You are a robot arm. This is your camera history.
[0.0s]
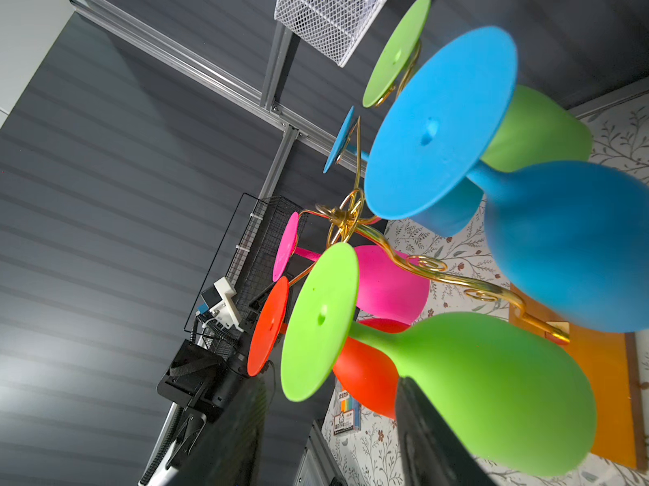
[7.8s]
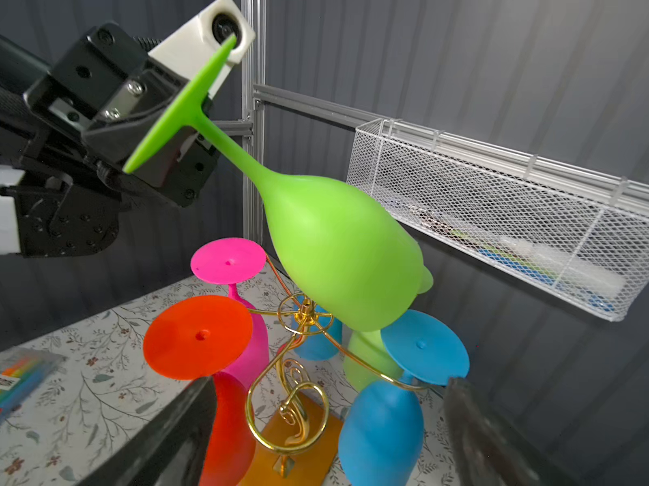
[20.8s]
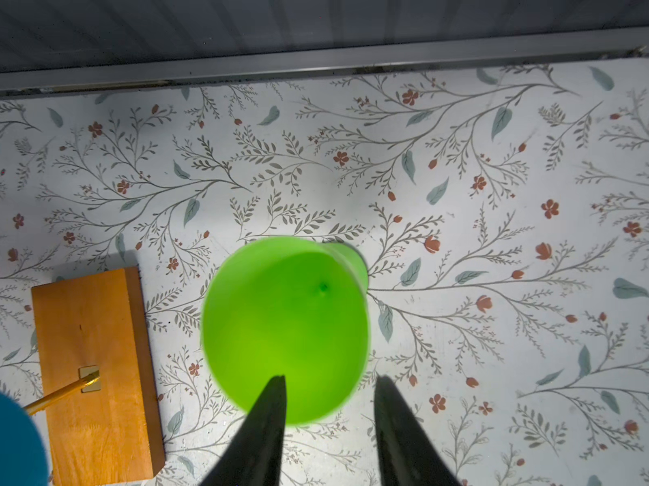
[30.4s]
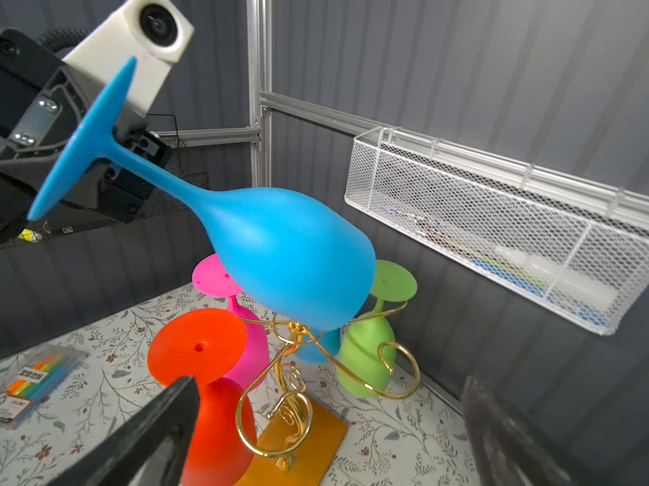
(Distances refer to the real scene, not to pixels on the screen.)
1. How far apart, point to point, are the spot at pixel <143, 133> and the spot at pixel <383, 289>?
27.1 centimeters
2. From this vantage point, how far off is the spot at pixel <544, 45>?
33.8 centimeters
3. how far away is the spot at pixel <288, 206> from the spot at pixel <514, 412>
12.4 centimeters
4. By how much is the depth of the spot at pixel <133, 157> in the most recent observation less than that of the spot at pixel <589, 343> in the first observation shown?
16.3 centimeters
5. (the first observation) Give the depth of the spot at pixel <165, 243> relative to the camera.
70.2 centimeters
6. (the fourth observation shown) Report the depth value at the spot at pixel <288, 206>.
15.3 centimeters
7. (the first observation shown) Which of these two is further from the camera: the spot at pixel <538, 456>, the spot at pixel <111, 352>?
the spot at pixel <111, 352>
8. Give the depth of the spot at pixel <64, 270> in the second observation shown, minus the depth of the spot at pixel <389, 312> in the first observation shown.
30.5 centimeters
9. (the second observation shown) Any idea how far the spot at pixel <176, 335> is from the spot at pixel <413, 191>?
36.8 centimeters
